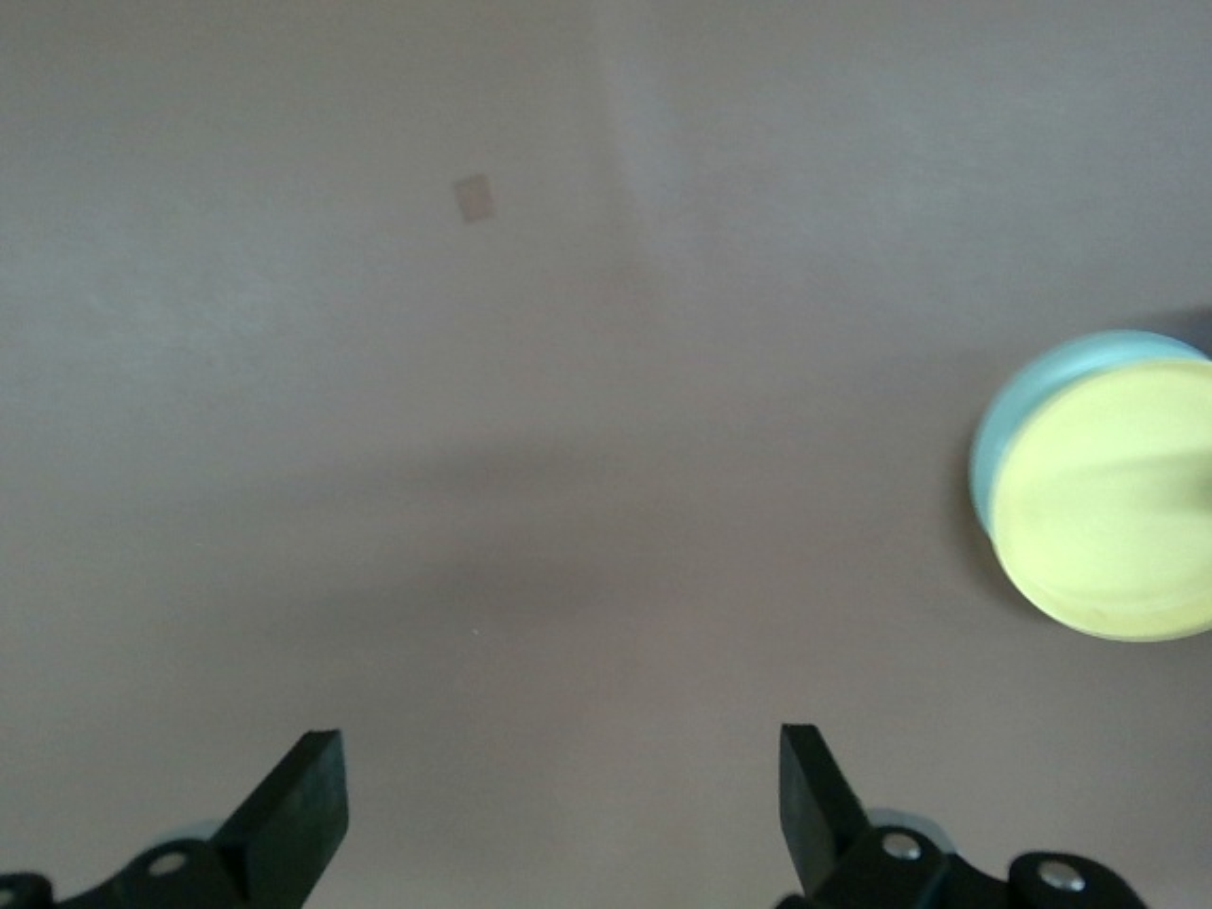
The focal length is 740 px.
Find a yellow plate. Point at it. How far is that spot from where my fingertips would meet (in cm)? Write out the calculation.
Where the fingertips would meet: pixel (565, 740), depth ~ 16.4 cm
Yellow plate: pixel (1105, 481), depth ~ 48.6 cm
Forward = object depth - fingertip depth = 48.6 - 16.4 = 32.2 cm
Right of the fingertips ~ 33.9 cm
Down from the fingertips ~ -4.9 cm
Straight-line distance = sqrt(forward**2 + right**2 + down**2) = sqrt(32.2**2 + 33.9**2 + (-4.9)**2) = 47.0 cm
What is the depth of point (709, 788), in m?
0.58
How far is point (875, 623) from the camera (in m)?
0.54
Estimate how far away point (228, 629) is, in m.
0.59
